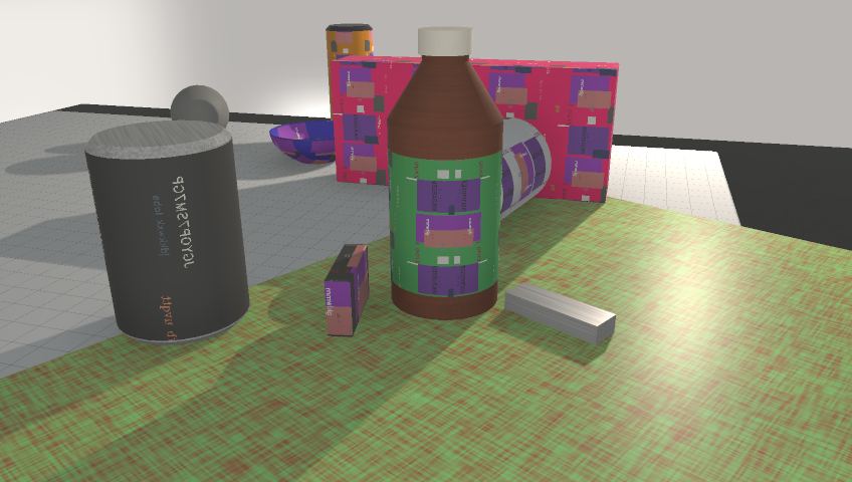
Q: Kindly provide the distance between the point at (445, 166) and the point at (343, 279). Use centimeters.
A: 8.2
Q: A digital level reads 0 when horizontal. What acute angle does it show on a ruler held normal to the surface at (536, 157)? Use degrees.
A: 22
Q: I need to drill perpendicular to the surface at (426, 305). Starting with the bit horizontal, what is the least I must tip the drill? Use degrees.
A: 0
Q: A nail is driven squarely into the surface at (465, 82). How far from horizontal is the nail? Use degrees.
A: 33
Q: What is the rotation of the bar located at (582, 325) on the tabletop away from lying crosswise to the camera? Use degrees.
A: 44
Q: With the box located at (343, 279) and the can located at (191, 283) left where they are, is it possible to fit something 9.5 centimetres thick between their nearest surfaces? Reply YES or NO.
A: NO
